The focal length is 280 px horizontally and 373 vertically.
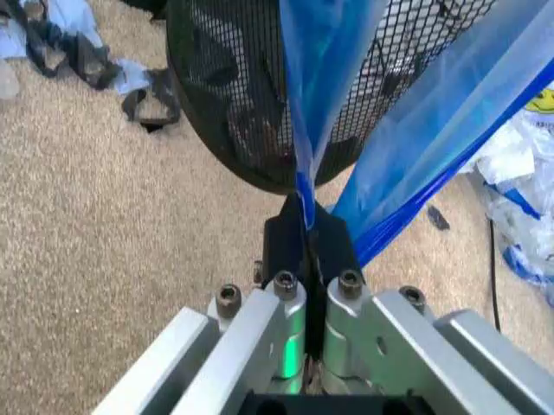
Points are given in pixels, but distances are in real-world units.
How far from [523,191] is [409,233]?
0.386 meters

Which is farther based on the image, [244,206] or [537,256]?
[537,256]

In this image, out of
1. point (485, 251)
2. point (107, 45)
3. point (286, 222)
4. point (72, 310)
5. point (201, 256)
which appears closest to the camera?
point (286, 222)

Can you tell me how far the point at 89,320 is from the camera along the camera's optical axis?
0.237 meters

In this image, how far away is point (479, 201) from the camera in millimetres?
735

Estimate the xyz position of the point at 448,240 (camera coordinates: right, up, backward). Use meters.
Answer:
(0.362, -0.050, -0.581)

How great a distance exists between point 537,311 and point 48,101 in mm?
942

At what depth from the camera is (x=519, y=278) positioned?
665 mm

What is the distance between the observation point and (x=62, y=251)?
9.76 inches

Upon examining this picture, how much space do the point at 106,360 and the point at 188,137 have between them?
0.211 metres

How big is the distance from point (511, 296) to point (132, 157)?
2.484ft

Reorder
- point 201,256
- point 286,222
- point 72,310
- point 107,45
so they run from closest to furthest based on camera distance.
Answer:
point 286,222, point 72,310, point 201,256, point 107,45

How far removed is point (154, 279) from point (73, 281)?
6.6 centimetres

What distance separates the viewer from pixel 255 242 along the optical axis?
0.349 m

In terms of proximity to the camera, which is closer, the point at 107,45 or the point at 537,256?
the point at 107,45

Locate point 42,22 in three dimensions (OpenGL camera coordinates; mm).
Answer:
(-251, 151, -303)

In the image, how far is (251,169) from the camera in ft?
0.716

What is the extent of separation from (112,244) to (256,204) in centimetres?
17.0

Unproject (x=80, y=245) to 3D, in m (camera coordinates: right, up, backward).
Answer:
(-0.178, -0.025, -0.256)

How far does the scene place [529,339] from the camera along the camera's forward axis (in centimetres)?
57.1

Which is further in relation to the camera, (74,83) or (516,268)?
(516,268)

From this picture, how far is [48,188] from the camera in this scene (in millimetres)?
261

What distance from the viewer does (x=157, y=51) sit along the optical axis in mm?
399
